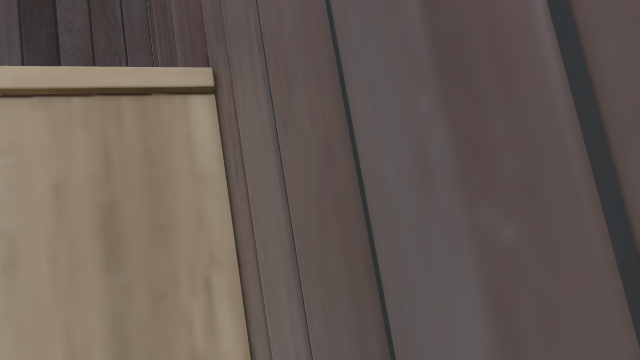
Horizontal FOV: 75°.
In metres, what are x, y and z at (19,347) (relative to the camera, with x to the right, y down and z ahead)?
(-0.240, 0.134, 0.335)

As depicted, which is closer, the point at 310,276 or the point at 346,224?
the point at 346,224

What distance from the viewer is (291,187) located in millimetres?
251

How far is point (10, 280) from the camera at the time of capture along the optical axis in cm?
34.1

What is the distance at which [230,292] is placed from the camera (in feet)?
1.322

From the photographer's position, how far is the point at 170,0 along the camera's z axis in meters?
0.767

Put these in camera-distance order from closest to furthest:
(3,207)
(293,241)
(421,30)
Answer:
(421,30)
(293,241)
(3,207)

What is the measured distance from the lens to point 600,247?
0.084m

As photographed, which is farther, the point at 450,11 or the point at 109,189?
the point at 109,189

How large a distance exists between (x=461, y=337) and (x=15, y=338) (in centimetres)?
36.4

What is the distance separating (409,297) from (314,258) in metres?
0.088

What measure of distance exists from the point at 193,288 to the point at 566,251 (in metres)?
0.357

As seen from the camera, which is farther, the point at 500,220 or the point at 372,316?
the point at 372,316

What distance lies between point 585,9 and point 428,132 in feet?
0.177

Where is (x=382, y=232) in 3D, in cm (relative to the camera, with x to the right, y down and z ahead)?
(2.4, 2.0, 15.9)

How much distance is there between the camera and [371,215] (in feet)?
0.544

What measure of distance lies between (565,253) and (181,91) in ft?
1.308

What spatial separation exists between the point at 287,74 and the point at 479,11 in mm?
147

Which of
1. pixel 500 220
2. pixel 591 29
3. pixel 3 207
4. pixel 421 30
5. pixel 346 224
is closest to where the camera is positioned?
pixel 591 29

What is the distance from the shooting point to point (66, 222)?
0.364m

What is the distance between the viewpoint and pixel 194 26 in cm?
53.8

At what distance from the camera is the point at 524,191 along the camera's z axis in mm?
98

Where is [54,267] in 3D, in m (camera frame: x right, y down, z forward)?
(-0.225, 0.074, 0.354)
